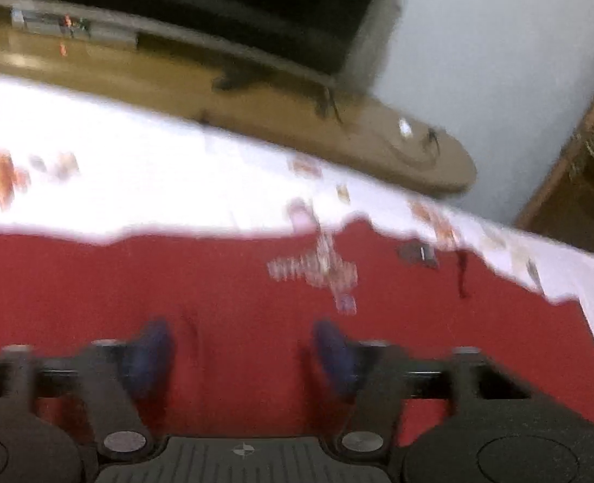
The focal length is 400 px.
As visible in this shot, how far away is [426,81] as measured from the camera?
103.7 cm

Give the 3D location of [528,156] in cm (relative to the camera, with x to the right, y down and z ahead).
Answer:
(82.0, -27.9, 122.6)

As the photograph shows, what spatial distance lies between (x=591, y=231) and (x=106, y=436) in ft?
5.71

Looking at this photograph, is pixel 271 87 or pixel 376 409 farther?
pixel 271 87

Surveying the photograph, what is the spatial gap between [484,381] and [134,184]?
21.9 centimetres

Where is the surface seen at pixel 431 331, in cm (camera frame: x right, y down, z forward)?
(8.6, 5.7, 24.3)

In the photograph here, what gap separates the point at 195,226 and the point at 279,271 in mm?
56

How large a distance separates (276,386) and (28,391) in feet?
0.38

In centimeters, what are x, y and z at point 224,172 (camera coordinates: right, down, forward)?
(-5.2, -5.0, 29.1)

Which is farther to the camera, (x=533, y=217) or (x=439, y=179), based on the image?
(x=533, y=217)

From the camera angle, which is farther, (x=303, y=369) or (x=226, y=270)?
(x=226, y=270)

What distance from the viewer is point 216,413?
14.7 cm

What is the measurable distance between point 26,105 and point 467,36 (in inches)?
43.14

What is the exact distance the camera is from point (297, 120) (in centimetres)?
68.3

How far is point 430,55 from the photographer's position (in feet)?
3.24

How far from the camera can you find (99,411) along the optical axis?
2.61 inches

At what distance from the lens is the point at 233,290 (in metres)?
0.20

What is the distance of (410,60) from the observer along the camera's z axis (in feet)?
3.26

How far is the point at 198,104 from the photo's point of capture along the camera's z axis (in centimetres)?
58.0

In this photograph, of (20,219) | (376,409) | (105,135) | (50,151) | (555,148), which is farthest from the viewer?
(555,148)

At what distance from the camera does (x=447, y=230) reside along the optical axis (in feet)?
1.26

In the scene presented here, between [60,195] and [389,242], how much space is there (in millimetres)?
233

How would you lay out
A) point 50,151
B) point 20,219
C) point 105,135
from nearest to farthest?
point 20,219
point 50,151
point 105,135
